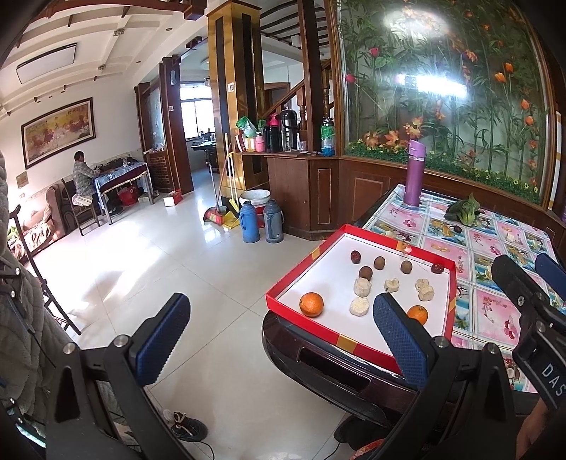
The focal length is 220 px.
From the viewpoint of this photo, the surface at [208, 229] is 7.3 ft away.
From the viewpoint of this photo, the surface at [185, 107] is 13.9 ft away.
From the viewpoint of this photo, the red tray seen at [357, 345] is 0.7 ft away.
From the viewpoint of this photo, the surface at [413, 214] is 1.9 ft away.
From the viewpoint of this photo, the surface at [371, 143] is 4.7 ft away.
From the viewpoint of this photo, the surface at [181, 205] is 9.8 ft away.
